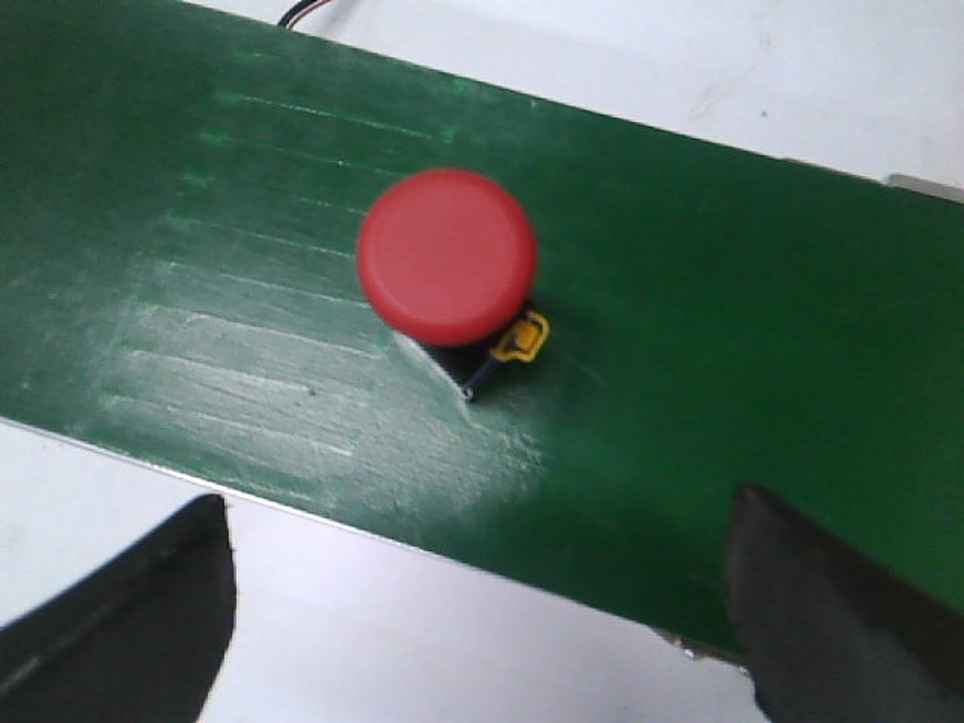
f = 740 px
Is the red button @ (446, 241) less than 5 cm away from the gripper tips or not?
No.
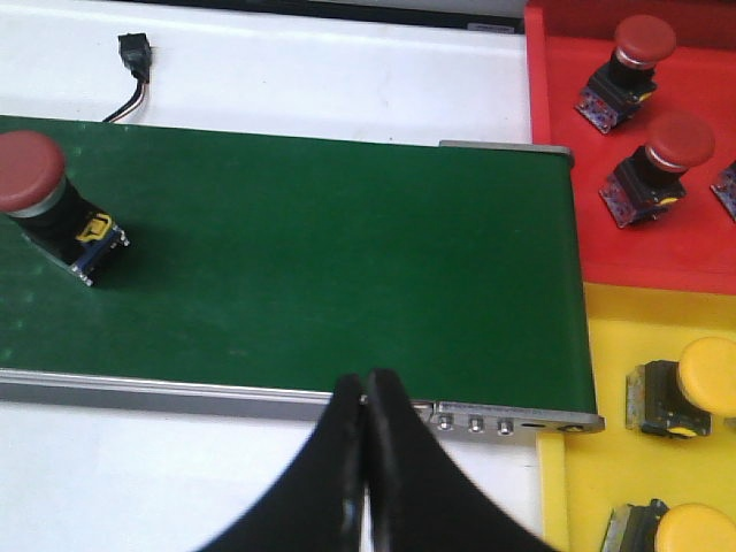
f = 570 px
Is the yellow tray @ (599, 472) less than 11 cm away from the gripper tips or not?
No.
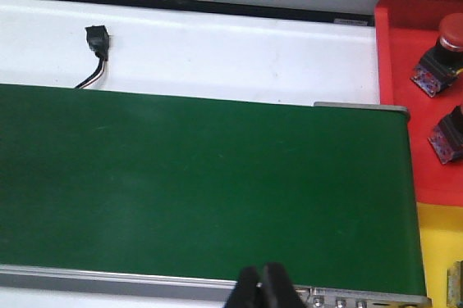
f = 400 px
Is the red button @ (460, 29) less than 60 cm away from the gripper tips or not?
Yes.
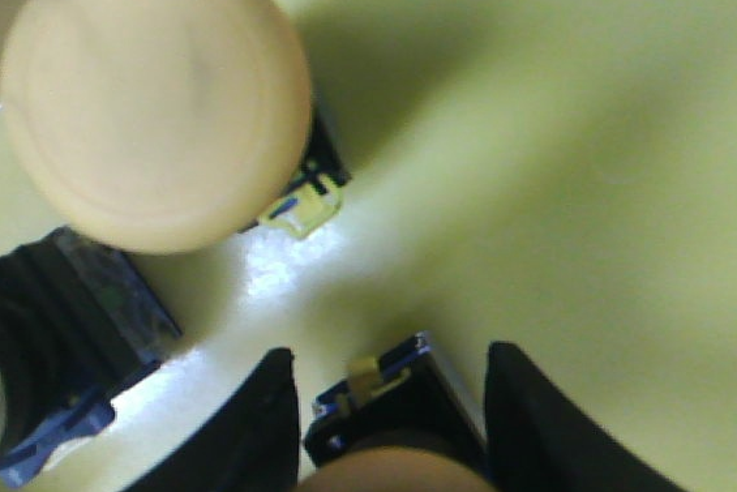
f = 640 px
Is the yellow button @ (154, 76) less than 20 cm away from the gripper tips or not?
Yes.
